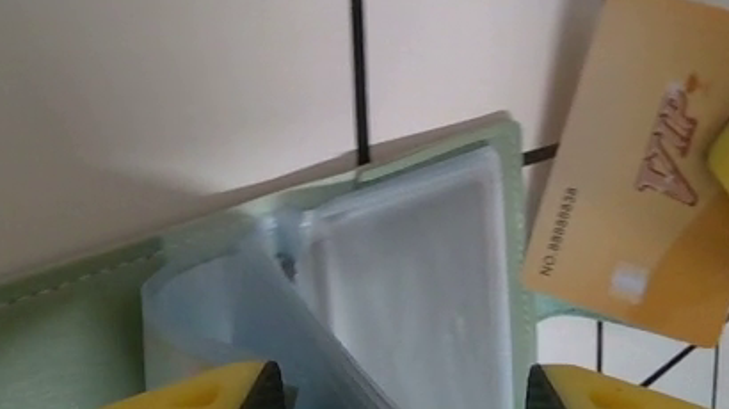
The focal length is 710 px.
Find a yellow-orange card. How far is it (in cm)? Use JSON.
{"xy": [665, 160], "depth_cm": 18.4}
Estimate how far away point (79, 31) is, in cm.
11.0
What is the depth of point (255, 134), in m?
0.13
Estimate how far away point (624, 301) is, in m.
0.19
